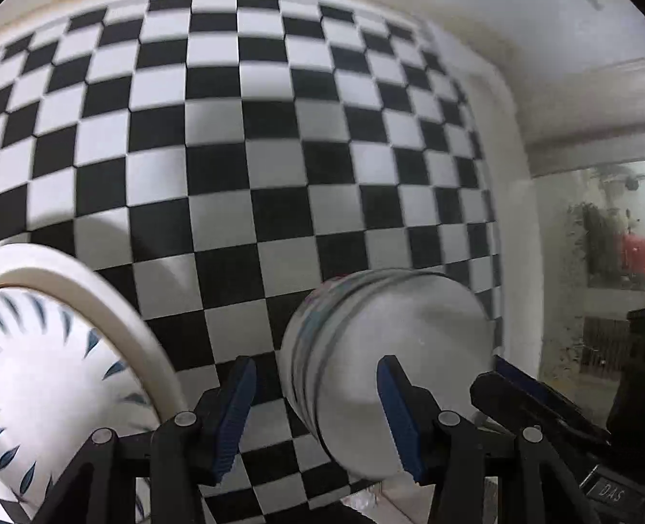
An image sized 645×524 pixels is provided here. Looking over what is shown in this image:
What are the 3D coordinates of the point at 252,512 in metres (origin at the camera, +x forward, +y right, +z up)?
(0.180, -0.059, -0.214)

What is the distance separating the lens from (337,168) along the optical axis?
22.5cm

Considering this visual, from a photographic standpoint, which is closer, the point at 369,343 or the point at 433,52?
the point at 369,343

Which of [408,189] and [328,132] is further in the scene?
[408,189]

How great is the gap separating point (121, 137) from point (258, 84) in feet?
0.37

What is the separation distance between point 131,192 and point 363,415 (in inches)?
7.53

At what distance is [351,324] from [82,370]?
157mm

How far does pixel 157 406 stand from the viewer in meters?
0.12

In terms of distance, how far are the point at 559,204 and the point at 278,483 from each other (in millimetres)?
600

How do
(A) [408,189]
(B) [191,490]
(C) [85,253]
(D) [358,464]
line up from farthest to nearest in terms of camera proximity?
1. (A) [408,189]
2. (C) [85,253]
3. (D) [358,464]
4. (B) [191,490]

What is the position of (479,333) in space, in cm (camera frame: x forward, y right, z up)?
(14.4, 8.8, -3.8)

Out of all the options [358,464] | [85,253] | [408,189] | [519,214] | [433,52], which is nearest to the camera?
[358,464]

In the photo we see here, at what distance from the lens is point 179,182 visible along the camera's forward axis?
17.7cm

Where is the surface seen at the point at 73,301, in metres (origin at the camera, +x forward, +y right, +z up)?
(0.108, -0.125, -0.017)

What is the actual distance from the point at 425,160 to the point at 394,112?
0.06m

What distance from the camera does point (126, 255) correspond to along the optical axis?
161 millimetres

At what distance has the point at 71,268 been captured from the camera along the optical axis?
109 mm

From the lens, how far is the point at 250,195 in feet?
0.64

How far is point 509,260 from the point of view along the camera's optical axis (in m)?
0.32

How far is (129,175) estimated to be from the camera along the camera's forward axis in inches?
6.36

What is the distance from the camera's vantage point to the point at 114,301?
0.12 m

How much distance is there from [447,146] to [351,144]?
0.405 feet

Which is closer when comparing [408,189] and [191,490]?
[191,490]
